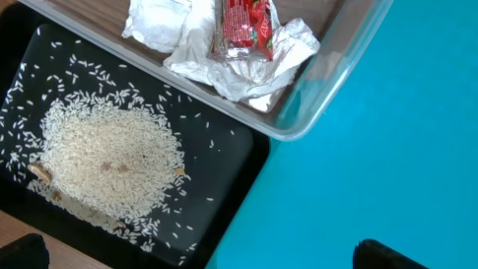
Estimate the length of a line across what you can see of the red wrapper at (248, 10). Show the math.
Physical span ~ 4.6 cm
Endpoints: (216, 10), (270, 10)
Span in the image = 270 - 216 = 54 px
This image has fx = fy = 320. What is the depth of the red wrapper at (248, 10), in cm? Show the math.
Depth = focal length * physical span / span in the image = 320 * 4.6 / 54 = 27.3 cm
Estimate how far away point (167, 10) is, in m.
0.301
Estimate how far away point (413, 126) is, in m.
0.313
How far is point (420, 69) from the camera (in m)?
0.307
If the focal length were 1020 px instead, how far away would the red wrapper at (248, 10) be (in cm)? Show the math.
Depth = focal length * physical span / span in the image = 1020 * 4.6 / 54 = 86.9 cm
